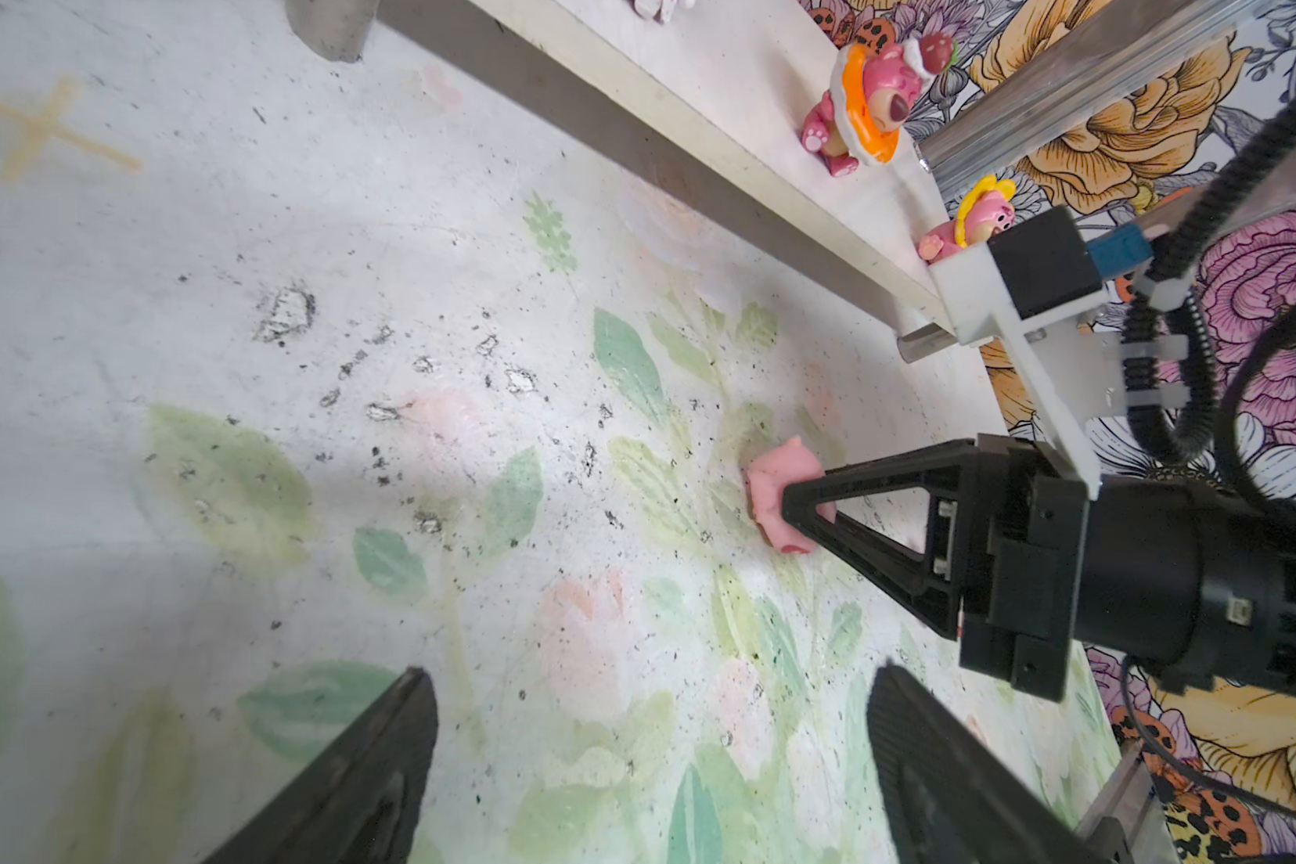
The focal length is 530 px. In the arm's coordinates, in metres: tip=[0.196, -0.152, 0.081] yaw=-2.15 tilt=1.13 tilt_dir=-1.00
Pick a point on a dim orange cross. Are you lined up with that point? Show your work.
Dim orange cross: at (42, 127)
Spot straight below the gripper: (470, 709)
Error right in the picture ≈ -0.124 m
Error up in the picture ≈ 0.111 m
Picture right, in the arm's axes = (cos(yaw), sin(yaw)) = (cos(-2.15), sin(-2.15)) = (-0.547, -0.837)
Picture up, in the arm's axes = (-sin(yaw), cos(yaw)) = (0.837, -0.547)
Move = error right × picture right + error up × picture up = -0.124 × (-0.547, -0.837) + 0.111 × (0.837, -0.547) = (0.161, 0.043) m
New position = tip + move = (0.196, -0.152) + (0.161, 0.043) = (0.357, -0.109) m
Length of the move = √(0.161² + 0.043²) = 0.167 m
Lined up (within 0.02 m)? 0.167 ≥ 0.02, so no
